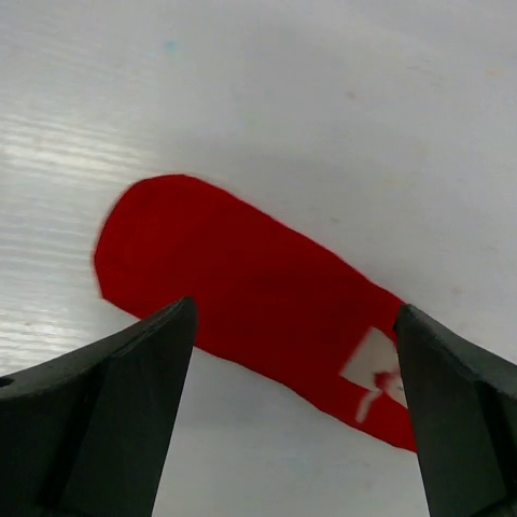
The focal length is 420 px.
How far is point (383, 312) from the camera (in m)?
0.26
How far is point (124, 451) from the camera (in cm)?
9.4
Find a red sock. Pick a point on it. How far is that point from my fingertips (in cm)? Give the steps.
Where the fingertips would meet: pixel (295, 311), depth ≈ 14.9 cm
Red sock: pixel (285, 311), depth ≈ 24.4 cm
Ahead = object depth - fingertip depth = 24.4 - 14.9 = 9.5 cm
Right of the fingertips ≈ -0.9 cm
Down from the fingertips ≈ 1.2 cm
Straight-line distance = √(ahead² + right² + down²) = √(9.5² + (-0.9)² + 1.2²) = 9.6 cm
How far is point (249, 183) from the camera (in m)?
0.24
